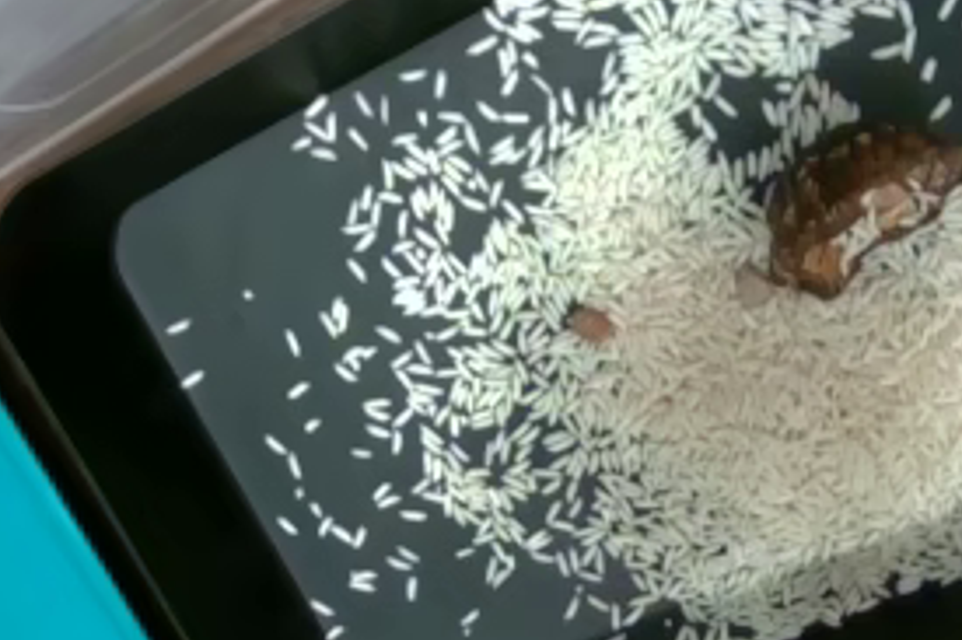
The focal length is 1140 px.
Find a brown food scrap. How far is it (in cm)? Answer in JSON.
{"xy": [883, 173], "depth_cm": 22.2}
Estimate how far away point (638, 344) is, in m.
0.264
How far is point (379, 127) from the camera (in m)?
0.258
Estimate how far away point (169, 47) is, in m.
0.254
